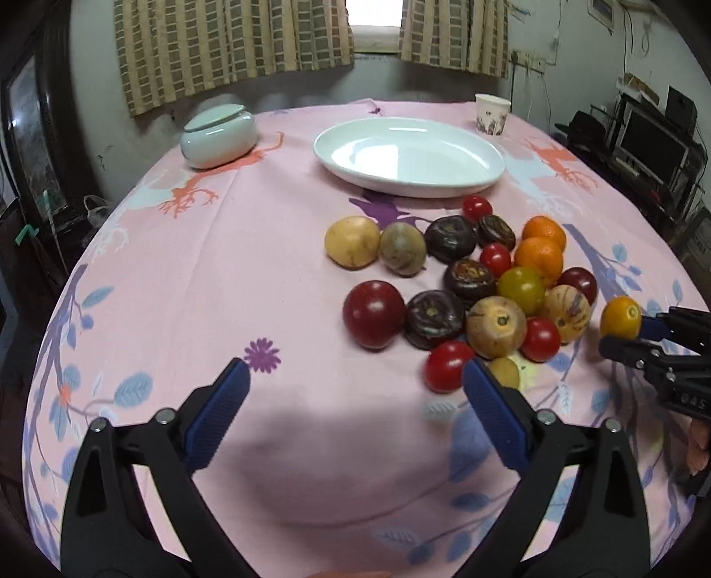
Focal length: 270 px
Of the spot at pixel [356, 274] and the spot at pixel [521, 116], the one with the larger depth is the spot at pixel [521, 116].
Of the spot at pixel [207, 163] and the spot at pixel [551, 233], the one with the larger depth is the spot at pixel [207, 163].
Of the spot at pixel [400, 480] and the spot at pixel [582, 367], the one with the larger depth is the spot at pixel [582, 367].
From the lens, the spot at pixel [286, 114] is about 52.9 cm away.
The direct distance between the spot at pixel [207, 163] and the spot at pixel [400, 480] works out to 46.9 cm.
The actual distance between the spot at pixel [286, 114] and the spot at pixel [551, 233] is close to 58.3 cm.
